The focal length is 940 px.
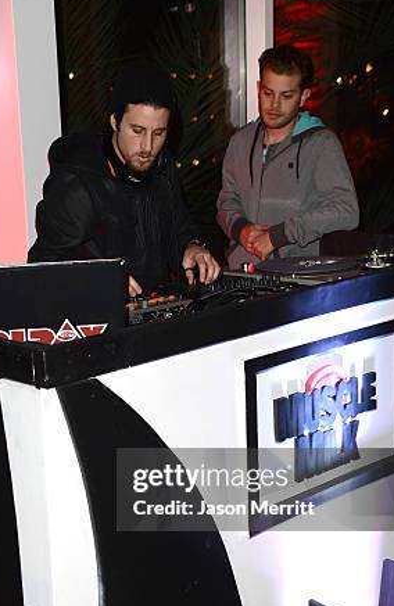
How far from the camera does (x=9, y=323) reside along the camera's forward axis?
65.6 inches

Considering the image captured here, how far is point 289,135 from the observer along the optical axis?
10.00 ft

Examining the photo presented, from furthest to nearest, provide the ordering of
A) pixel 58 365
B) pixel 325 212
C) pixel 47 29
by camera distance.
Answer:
pixel 47 29 > pixel 325 212 > pixel 58 365

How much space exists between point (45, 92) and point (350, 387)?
187 cm

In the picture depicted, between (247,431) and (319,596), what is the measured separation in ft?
1.63

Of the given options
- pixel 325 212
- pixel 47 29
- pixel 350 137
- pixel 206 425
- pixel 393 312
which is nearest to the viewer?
pixel 206 425

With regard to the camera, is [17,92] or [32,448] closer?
[32,448]

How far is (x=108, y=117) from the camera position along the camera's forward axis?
2.35m

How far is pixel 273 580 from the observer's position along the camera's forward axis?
6.54 feet

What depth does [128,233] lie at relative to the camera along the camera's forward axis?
2402 mm

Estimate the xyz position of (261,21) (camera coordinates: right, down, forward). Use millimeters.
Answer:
(299, -1307, 4434)

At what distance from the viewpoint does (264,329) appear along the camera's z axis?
188 centimetres

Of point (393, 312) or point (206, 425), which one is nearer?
point (206, 425)

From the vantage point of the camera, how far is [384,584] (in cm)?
225

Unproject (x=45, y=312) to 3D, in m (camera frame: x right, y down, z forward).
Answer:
(-0.27, 0.02, 1.68)

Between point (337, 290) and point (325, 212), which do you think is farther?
point (325, 212)

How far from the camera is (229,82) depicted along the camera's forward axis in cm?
458

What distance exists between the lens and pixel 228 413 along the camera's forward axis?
1.86 metres

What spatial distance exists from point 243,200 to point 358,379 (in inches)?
48.3

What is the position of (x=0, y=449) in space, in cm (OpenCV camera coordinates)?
(-35, 26, 166)

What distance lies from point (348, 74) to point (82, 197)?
11.3 feet

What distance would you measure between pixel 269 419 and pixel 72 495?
0.50 metres

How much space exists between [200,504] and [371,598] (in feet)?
2.22
